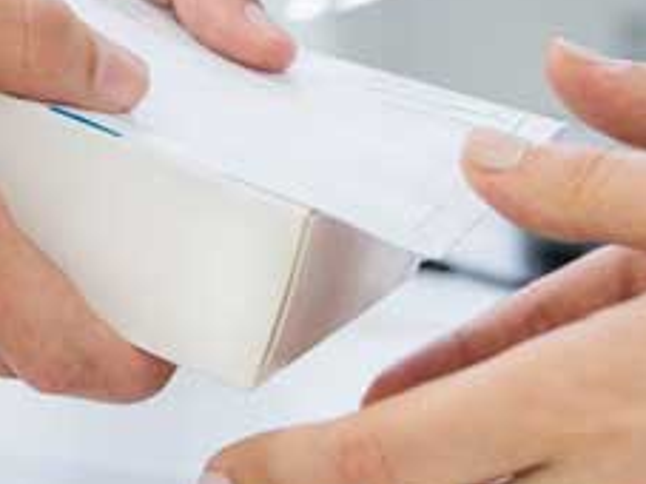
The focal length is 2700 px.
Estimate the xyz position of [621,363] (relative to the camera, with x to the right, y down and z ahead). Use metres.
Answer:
(0.07, 0.03, 0.65)

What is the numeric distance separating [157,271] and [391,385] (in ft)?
0.26

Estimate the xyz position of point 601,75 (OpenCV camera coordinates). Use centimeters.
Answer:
(8, -5, 80)

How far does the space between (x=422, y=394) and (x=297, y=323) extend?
5cm

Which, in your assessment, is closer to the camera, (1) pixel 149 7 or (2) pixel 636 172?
(2) pixel 636 172

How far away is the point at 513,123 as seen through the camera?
0.79 metres

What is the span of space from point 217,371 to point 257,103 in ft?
0.30

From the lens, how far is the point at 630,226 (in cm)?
68

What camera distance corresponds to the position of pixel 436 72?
1315 mm

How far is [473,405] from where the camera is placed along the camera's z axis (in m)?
0.66

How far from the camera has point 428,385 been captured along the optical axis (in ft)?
2.21

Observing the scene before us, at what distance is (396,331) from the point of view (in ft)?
3.67

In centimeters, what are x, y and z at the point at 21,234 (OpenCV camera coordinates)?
(-8, 0, 74)

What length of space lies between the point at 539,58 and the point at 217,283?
2.04ft

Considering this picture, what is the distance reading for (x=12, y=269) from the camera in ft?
2.41

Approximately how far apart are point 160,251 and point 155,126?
39mm

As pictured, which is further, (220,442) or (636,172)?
(220,442)

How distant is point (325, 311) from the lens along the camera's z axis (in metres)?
0.72

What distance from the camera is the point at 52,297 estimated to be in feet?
2.41

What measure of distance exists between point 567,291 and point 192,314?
13cm
